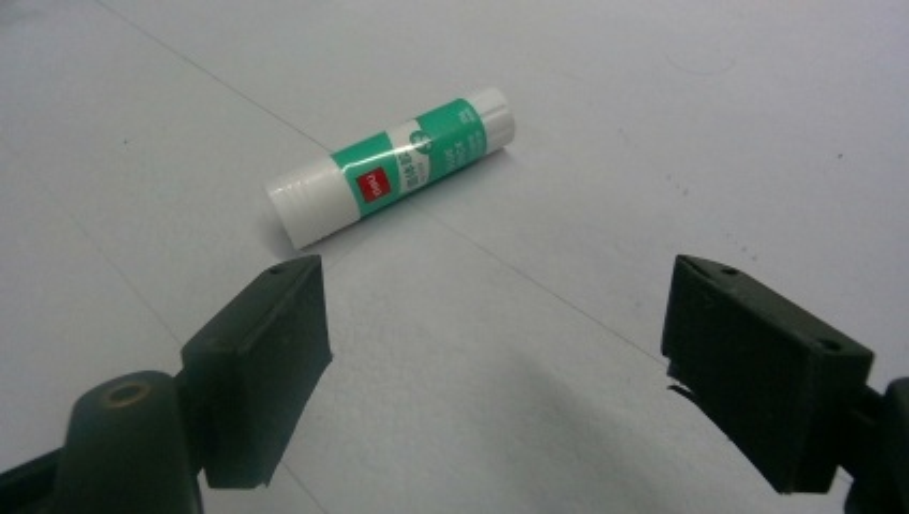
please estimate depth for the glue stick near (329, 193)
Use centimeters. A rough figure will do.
16 cm
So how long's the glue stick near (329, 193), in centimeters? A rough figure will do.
9 cm
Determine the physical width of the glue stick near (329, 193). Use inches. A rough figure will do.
1 in
